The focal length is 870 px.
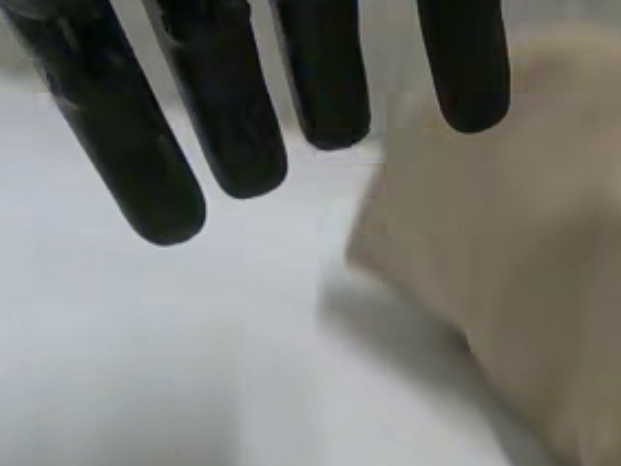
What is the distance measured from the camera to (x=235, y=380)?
1.324 ft

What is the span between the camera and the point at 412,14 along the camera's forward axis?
662mm

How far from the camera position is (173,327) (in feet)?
1.40

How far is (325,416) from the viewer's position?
0.40 m

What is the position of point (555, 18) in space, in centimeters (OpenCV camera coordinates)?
(18.7, -16.4, 66.5)

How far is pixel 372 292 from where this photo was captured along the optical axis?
19.44 inches

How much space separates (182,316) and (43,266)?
2.75 inches

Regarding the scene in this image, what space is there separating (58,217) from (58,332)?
0.10 meters

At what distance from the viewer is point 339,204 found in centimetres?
57.8

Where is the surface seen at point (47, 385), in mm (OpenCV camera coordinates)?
(-107, 64, 374)

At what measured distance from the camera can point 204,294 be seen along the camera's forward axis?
1.505 ft

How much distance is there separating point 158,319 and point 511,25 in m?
0.38

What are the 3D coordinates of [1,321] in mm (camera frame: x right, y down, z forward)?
(-132, 40, 401)

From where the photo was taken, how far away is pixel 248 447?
14.46 inches

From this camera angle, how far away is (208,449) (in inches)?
14.24
